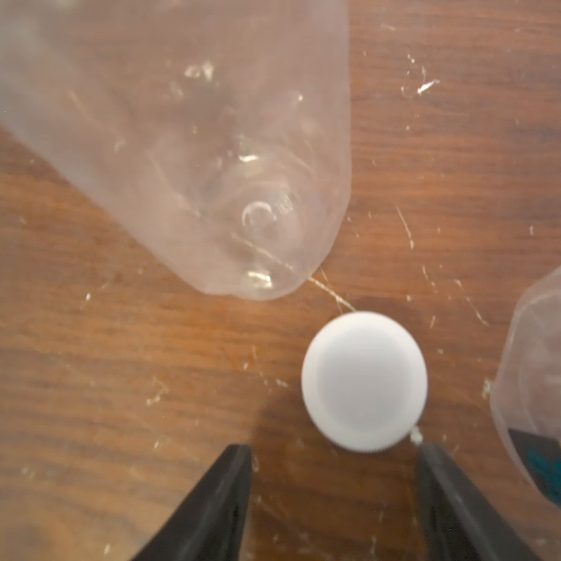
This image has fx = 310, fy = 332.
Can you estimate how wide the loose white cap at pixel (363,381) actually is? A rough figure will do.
~4 cm.
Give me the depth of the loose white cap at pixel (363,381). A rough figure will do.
~10 cm.
